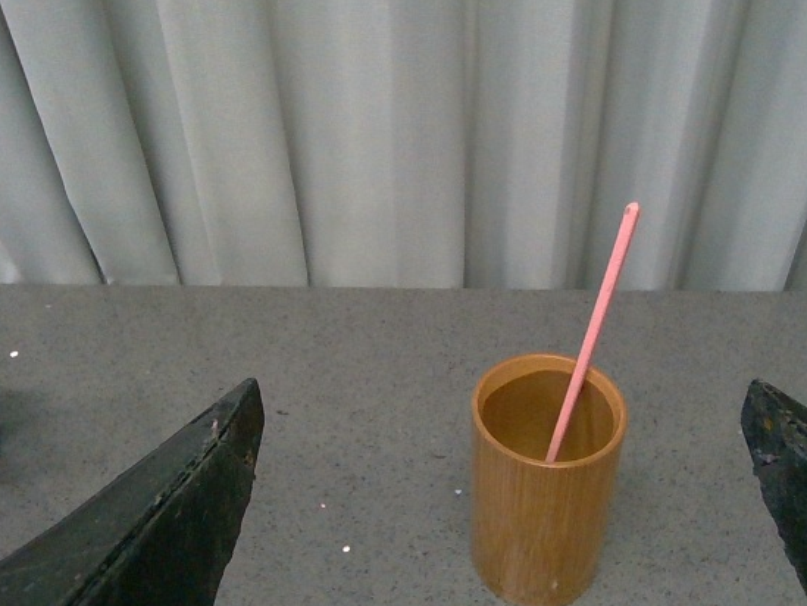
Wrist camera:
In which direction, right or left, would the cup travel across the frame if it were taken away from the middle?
Right.
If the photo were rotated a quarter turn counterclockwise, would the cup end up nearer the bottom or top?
Top.
